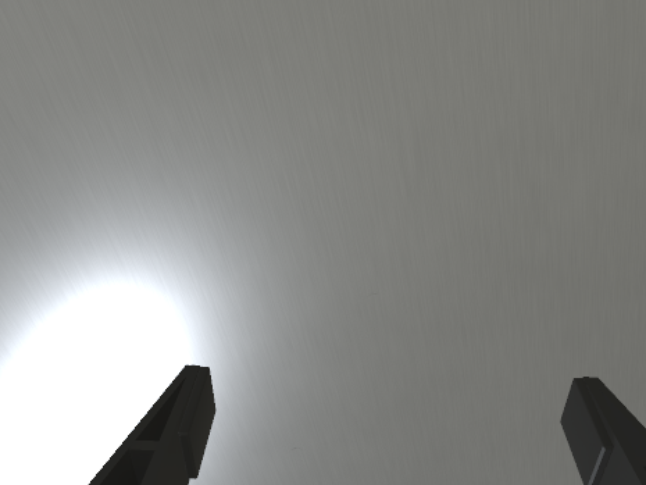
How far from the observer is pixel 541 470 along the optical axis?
0.324 m

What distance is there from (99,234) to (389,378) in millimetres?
157

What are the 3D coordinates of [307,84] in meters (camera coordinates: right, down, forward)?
(-0.006, -0.061, 0.216)

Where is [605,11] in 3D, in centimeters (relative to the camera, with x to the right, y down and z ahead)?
(10.1, -8.3, 19.7)

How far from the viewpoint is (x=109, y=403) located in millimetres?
309

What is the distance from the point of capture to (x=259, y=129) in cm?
22.6

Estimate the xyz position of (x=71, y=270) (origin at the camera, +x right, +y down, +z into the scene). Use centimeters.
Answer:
(-11.6, 1.3, 26.5)

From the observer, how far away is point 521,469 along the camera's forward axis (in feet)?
1.064

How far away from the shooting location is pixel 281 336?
0.922ft

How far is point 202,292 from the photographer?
269 mm

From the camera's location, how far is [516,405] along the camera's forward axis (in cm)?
29.9

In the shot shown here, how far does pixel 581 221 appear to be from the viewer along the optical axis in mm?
241

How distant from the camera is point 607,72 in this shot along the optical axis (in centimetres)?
20.8
